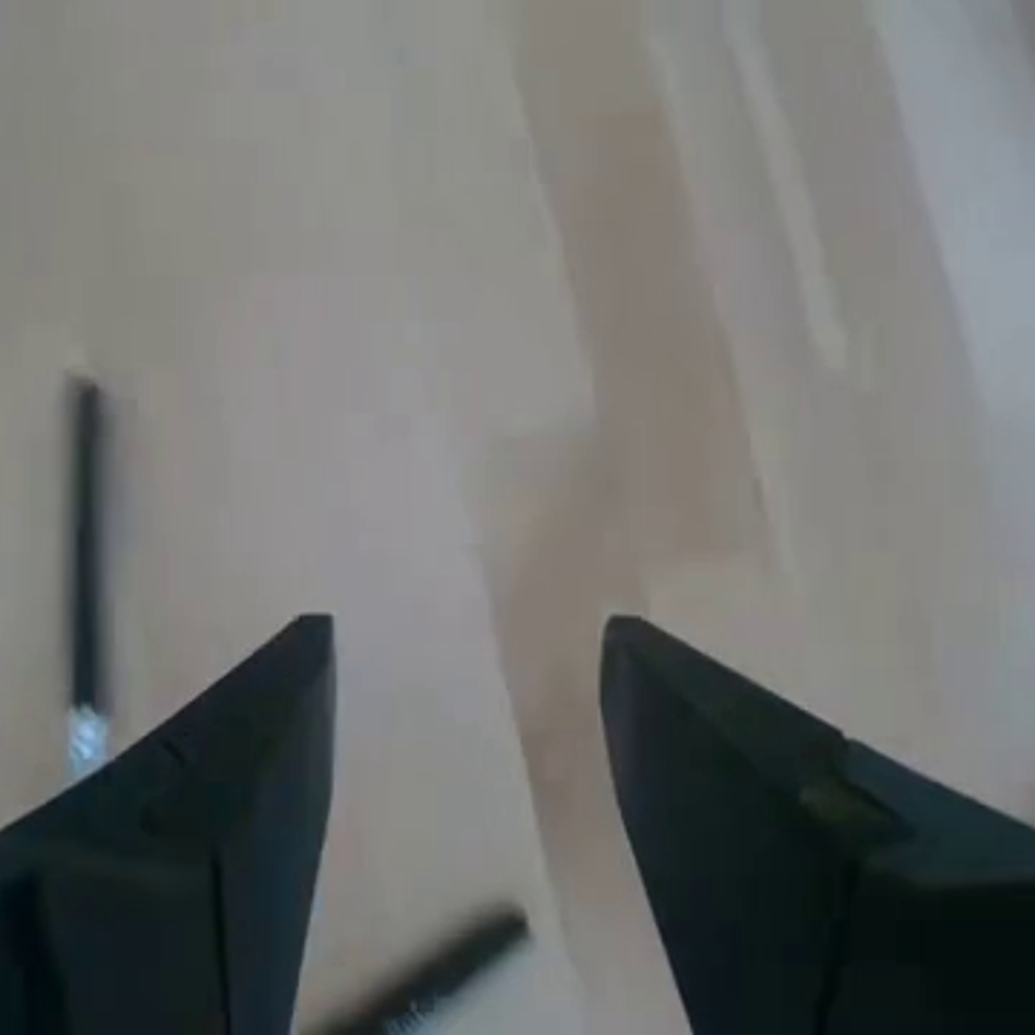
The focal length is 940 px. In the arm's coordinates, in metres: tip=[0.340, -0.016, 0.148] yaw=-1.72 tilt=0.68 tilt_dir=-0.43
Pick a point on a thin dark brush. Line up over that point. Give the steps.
Thin dark brush: at (81, 579)
Going straight down, the gripper lands at: (316, 743)
Error right in the image ≈ -0.060 m
Error up in the image ≈ 0.038 m
Image right, in the arm's axes = (cos(yaw), sin(yaw)) = (cos(-1.72), sin(-1.72)) = (-0.149, -0.989)
Image up, in the arm's axes = (-sin(yaw), cos(yaw)) = (0.989, -0.149)
Move = error right * image right + error up * image up = -0.060 * (-0.149, -0.989) + 0.038 * (0.989, -0.149) = (0.047, 0.054) m
Target = tip + move = (0.340, -0.016) + (0.047, 0.054) = (0.387, 0.038) m
Distance to move = sqrt(0.047^2 + 0.054^2) = 0.072 m
Already lined up (within 0.02 m)? 0.072 >= 0.02, so no
